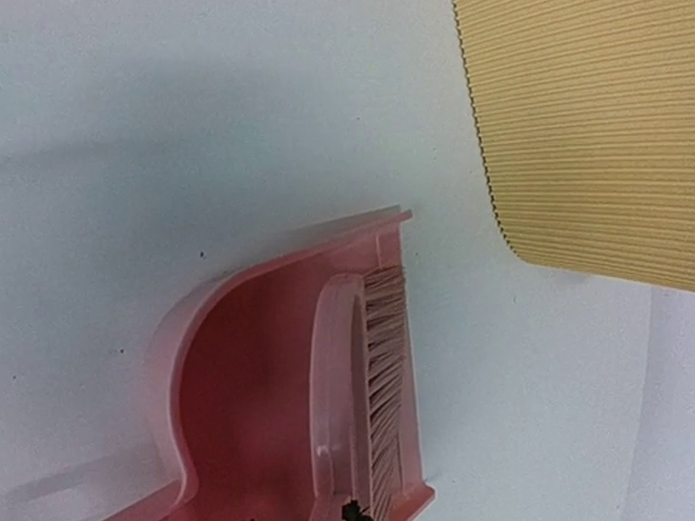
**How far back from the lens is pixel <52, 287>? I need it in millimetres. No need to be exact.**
127 mm.

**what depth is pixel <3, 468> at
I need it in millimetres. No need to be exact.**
115 mm.

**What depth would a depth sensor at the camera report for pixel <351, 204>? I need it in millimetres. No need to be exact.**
196 mm.

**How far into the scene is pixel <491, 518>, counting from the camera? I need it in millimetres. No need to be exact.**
287 mm.

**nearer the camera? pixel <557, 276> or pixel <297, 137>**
Pixel <297, 137>.

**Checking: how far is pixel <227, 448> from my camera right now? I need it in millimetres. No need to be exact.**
159 mm.

